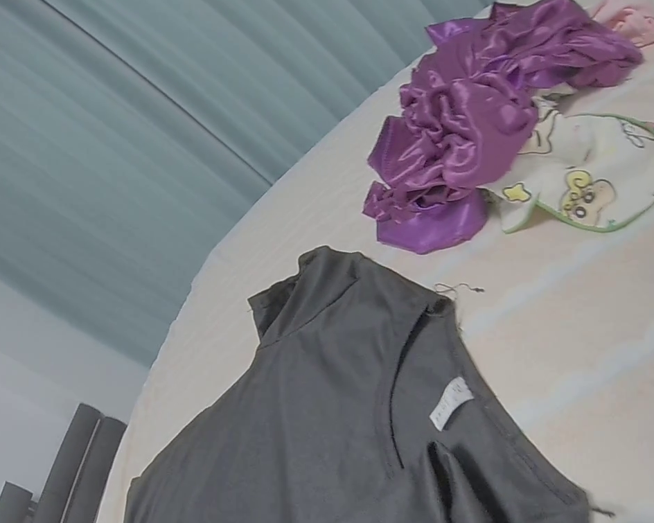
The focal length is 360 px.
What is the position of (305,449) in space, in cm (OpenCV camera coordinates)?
(-2.0, 14.5, 25.6)

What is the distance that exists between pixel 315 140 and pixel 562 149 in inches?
59.02

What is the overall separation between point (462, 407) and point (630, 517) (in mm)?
107

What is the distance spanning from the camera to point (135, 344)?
231.9cm

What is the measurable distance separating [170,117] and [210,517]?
1701mm

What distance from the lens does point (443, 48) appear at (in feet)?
1.381

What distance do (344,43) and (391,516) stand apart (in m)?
1.643

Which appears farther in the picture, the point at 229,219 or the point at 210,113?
the point at 229,219

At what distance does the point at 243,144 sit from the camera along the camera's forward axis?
5.438ft

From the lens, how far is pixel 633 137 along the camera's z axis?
0.663 feet

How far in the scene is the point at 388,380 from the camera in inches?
9.31

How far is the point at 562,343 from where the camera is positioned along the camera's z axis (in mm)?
168

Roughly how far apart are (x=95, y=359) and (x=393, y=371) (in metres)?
2.611

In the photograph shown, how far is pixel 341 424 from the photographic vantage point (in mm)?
244

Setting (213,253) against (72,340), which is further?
(72,340)

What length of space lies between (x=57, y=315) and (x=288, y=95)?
1994 mm

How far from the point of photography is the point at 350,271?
387mm

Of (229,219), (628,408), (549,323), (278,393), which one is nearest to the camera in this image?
(628,408)

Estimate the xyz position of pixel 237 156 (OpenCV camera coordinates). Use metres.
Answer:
(-0.409, -0.492, 1.690)

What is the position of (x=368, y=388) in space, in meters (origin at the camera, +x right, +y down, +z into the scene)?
(0.030, 0.091, 0.249)

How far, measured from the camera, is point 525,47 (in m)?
0.322

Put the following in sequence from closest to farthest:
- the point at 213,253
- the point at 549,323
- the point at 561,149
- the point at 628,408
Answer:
the point at 628,408, the point at 549,323, the point at 561,149, the point at 213,253

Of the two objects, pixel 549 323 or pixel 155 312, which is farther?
pixel 155 312
